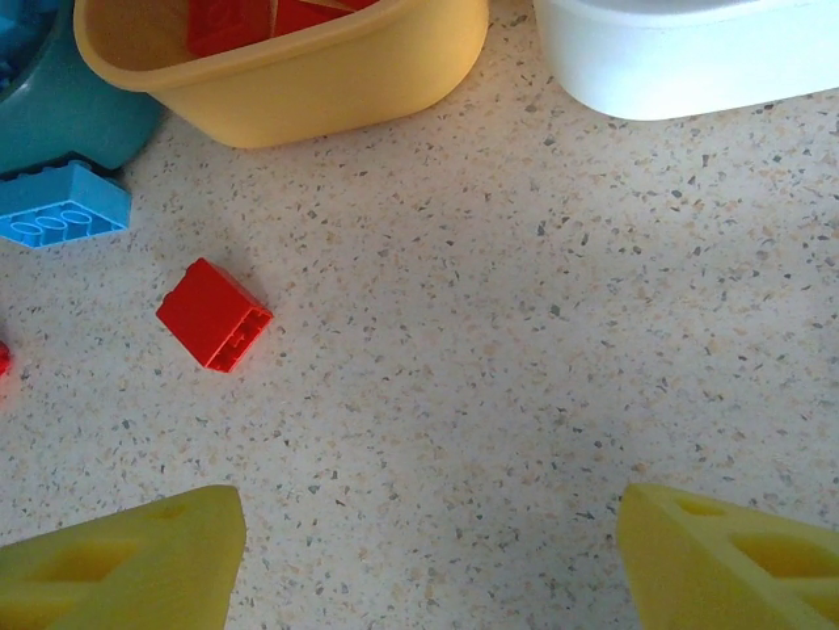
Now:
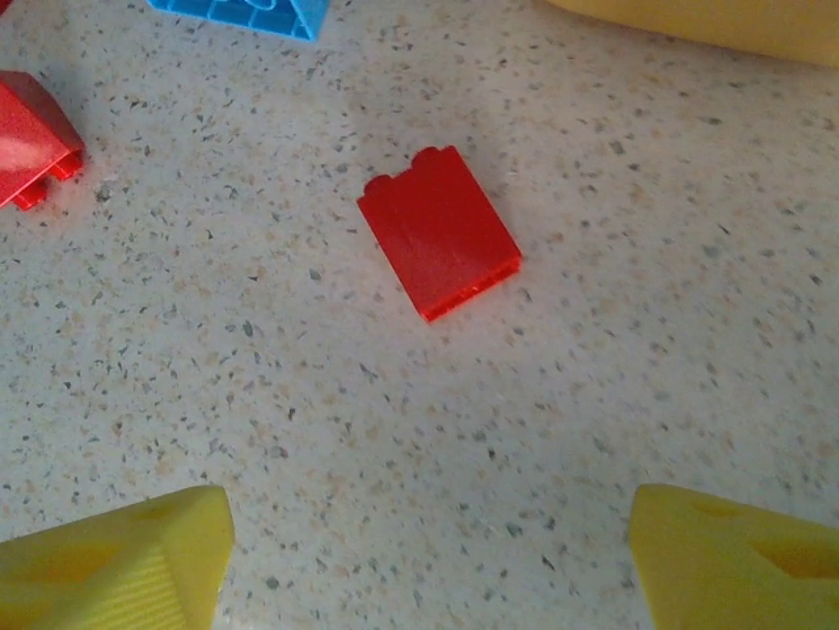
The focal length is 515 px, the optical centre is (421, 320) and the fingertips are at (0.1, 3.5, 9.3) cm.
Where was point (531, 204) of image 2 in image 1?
[271, 271]
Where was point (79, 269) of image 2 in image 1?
[19, 429]
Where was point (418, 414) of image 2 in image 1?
[237, 435]
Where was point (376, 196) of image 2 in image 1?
[166, 306]
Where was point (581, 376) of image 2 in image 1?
[327, 367]
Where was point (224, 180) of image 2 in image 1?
[94, 335]
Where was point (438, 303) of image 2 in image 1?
[213, 357]
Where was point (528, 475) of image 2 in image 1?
[313, 447]
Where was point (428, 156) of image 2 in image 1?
[189, 270]
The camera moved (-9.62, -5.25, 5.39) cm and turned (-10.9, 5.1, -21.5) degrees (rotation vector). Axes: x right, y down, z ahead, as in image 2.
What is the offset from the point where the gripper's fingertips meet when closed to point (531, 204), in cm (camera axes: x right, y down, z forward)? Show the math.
Same point in image 1: (271, 271)
Lens distortion: small
With the camera's turn undone = (271, 271) rotated by (10.9, -5.1, 21.5) degrees = (262, 103)
Shift in x = 262 − 531 = -269 px
Pixels from centre = 262 − 421 = -159 px
Depth = (focal length × move right − pixels from centre × move ahead) / shift = (515 × (-9.62) − (-159) × 5.39) / (-269) = (-4954.3 − (-857.01)) / (-269) = -4097.29 / (-269) = 15.2 cm
Right of the camera = (x − centre x) × depth / focal length = (531 − 421) × 15.2 / 515 = 3.2 cm
Down from the camera = (y − centre y) × depth / focal length = (204 − 320) × 15.2 / 515 = -3.4 cm
From the fingertips = (right, down, depth) − fingertips = (3.2, -3.4, 15.2) − (0.1, 3.5, 9.3) = (3.1, -6.9, 5.9) cm
Between the fingers? no
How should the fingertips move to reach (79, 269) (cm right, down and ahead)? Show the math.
Same point in image 1: (19, 429)
Lens distortion: small
With the camera's turn undone = (19, 429) rotated by (10.9, -5.1, 21.5) degrees = (-57, 160)
Shift in x = -57 − 79 = -136 px
Pixels from centre = -57 − 421 = -478 px
Depth = (focal length × move right − pixels from centre × move ahead) / shift = (515 × (-9.62) − (-478) × 5.39) / (-136) = (-4954.3 − (-2576.42)) / (-136) = -2377.88 / (-136) = 17.5 cm
Right of the camera = (x − centre x) × depth / focal length = (79 − 421) × 17.5 / 515 = -11.6 cm
Down from the camera = (y − centre y) × depth / focal length = (269 − 320) × 17.5 / 515 = -1.7 cm
From the fingertips = (right, down, depth) − fingertips = (-11.6, -1.7, 17.5) − (0.1, 3.5, 9.3) = (-11.7, -5.2, 8.2) cm
Between the fingers? no
